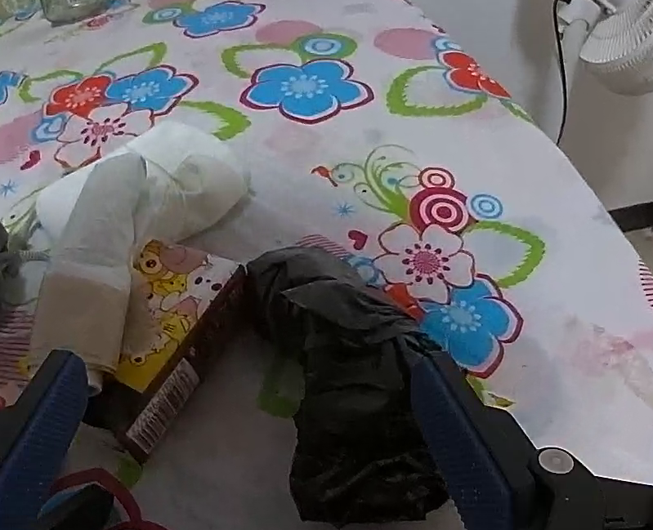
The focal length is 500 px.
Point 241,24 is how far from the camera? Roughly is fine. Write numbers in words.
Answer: three hundred eighty-six millimetres
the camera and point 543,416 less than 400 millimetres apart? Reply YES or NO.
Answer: YES
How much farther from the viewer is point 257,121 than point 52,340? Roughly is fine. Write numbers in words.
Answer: one hundred forty-four millimetres
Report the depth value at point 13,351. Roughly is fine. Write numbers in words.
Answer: one hundred seventy-two millimetres
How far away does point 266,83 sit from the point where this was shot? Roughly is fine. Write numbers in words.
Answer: three hundred seven millimetres
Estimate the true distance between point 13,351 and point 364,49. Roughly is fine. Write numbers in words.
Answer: two hundred ninety-five millimetres
